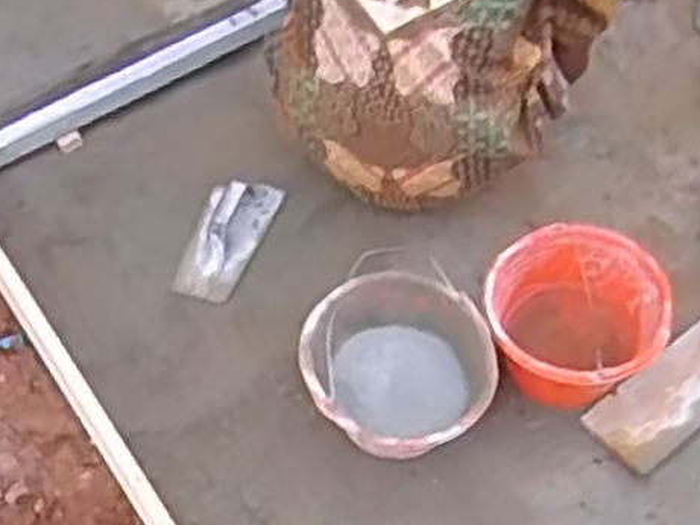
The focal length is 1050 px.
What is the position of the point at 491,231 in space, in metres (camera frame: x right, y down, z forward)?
(0.221, -0.048, 1.649)

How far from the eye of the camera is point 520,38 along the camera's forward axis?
56.31 inches

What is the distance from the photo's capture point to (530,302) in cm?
147.6

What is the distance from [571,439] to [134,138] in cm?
87.0

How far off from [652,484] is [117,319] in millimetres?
800

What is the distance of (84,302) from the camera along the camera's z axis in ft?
5.206

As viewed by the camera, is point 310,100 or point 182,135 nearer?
point 310,100

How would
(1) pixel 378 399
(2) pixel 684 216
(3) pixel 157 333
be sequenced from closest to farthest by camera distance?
(1) pixel 378 399 → (3) pixel 157 333 → (2) pixel 684 216

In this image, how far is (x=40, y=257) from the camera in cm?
163.6

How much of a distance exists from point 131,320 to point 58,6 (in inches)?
23.93

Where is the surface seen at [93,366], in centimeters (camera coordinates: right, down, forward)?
(-36.2, 14.9, 151.1)

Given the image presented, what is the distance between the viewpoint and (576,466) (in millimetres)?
1421

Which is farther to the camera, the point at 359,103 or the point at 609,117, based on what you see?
the point at 609,117

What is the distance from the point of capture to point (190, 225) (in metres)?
1.673

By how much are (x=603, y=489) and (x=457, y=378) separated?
0.829ft

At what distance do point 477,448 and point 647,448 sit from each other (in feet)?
0.769

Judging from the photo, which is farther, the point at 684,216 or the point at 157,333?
the point at 684,216

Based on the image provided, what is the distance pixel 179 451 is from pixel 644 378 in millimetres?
660

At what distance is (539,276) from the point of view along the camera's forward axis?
1466 mm

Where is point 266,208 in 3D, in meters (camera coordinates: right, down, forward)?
(-0.130, -0.083, 1.693)

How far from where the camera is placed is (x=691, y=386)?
1.458m

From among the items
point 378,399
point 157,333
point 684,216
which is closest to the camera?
point 378,399

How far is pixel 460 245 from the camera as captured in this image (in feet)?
5.393
